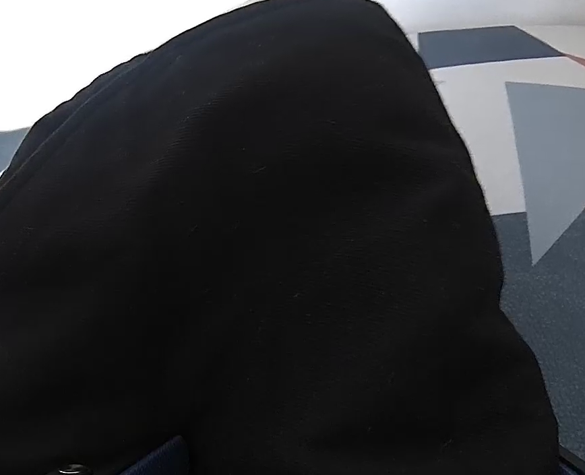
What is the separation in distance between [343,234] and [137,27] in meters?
0.390

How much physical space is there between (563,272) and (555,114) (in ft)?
0.418

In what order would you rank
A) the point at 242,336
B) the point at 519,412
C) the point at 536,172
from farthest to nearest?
the point at 536,172 → the point at 242,336 → the point at 519,412

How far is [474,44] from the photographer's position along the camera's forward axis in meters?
0.352

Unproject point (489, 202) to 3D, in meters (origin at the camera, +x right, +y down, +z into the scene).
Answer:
(0.091, -0.018, 0.223)

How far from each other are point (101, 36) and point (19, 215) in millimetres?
356

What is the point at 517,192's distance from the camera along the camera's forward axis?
0.224 metres

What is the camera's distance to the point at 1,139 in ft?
1.584

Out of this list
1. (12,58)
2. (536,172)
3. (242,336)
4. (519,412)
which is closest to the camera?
(519,412)

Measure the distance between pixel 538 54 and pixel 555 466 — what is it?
32.3cm

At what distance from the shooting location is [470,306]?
10.1 centimetres

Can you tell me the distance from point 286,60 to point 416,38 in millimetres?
305

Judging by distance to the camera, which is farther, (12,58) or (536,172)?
(12,58)

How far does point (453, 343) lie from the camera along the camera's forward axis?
99 millimetres

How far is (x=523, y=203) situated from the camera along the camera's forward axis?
0.714 feet

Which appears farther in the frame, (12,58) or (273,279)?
(12,58)

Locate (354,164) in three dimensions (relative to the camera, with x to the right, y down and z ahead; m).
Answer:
(0.014, -0.017, 0.115)

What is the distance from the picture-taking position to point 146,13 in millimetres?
406

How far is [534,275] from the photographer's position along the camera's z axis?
0.187 m

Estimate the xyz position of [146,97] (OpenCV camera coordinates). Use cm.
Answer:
(-4.1, -4.0, 13.3)

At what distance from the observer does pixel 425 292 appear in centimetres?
10.3

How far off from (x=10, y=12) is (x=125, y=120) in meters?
0.404
